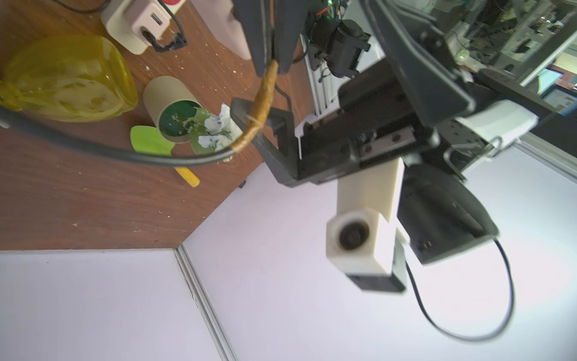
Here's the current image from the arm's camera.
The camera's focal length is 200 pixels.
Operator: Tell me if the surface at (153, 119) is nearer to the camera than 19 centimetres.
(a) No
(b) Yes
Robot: (a) No
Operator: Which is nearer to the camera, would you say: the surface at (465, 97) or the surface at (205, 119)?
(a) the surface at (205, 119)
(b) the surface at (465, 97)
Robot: (b) the surface at (465, 97)
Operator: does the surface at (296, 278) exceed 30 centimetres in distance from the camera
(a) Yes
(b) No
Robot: (a) Yes
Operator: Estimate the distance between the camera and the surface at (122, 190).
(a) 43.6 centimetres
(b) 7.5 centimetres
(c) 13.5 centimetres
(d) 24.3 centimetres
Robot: (a) 43.6 centimetres
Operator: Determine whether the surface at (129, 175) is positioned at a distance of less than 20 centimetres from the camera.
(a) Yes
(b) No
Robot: (b) No
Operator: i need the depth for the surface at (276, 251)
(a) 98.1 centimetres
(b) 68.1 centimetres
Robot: (b) 68.1 centimetres
